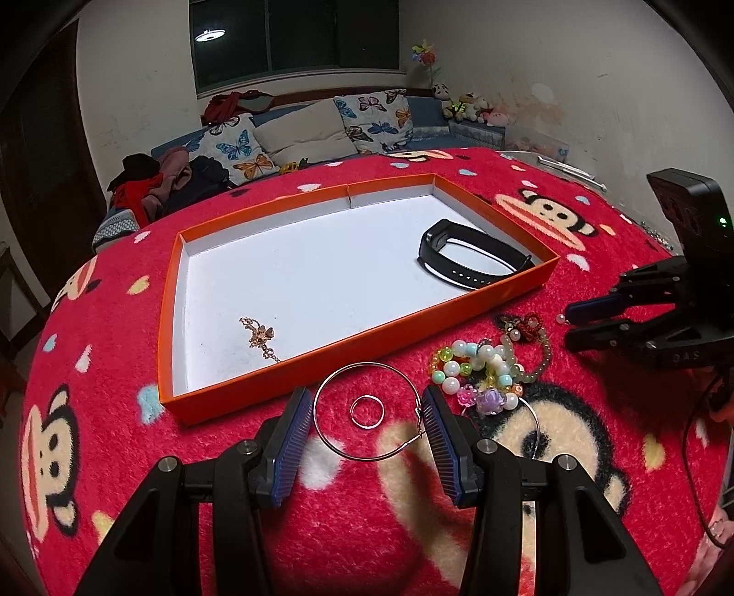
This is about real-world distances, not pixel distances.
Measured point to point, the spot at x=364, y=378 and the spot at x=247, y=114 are 179.6cm apart.
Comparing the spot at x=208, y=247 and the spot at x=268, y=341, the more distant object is the spot at x=208, y=247.
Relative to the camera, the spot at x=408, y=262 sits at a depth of 22.8cm.
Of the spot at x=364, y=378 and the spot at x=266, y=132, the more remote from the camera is the spot at x=266, y=132.
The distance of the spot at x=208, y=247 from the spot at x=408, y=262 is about 19.6cm.
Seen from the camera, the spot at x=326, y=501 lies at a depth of 11.2cm.
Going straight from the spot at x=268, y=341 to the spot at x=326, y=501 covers 10.5cm.
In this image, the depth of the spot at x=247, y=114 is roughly 123.6cm.
